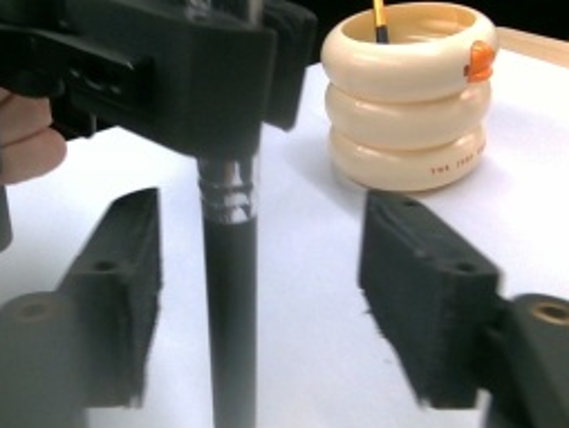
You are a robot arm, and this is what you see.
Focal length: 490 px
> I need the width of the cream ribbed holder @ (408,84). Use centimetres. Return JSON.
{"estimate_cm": 9.5}
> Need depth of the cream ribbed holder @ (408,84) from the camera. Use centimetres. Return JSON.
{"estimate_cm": 26.7}
